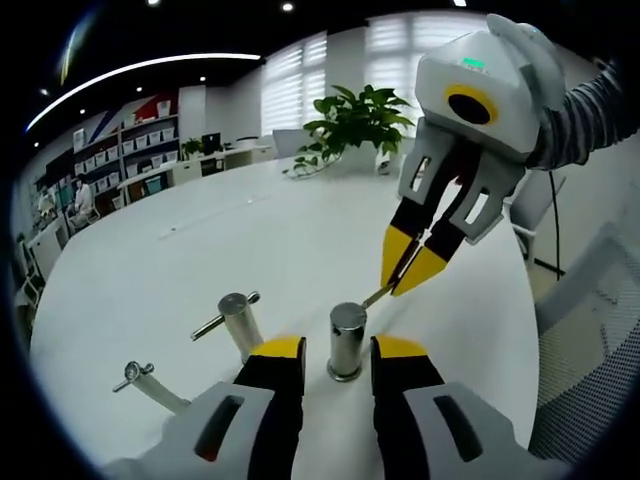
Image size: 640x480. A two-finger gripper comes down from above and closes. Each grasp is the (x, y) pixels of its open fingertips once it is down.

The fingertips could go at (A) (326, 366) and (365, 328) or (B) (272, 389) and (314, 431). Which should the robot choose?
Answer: A

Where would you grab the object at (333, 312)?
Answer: [[314, 342], [379, 347]]

